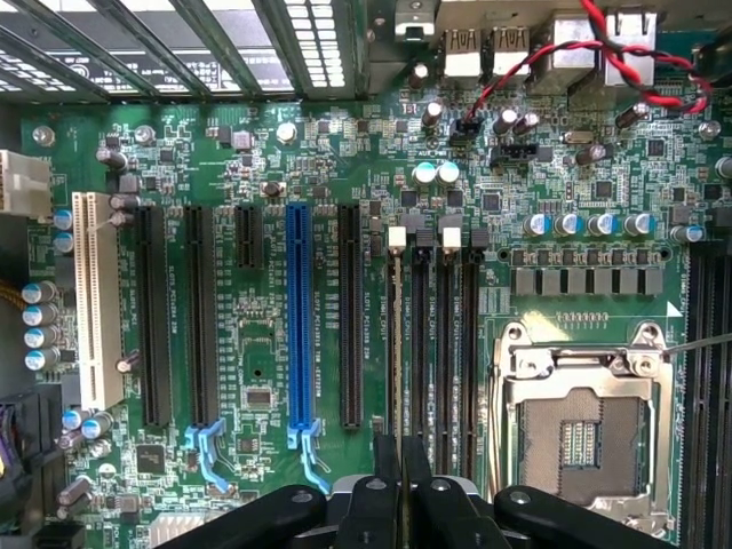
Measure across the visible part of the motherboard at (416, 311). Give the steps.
Actual size ≈ 27.2 cm
Endpoints: (28, 316), (686, 308)
Size in the image = √((686 - 28)² + (316 - 308)²) = 658 px
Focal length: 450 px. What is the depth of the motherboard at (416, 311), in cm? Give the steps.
Depth = focal length · actual size / size in the image = 450 · 27.2 / 658 = 18.6 cm
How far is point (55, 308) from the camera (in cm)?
18.8
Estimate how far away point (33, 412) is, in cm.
17.7
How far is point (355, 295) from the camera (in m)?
0.18
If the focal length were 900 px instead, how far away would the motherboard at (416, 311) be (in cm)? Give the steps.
Depth = focal length · actual size / size in the image = 900 · 27.2 / 658 = 37.2 cm
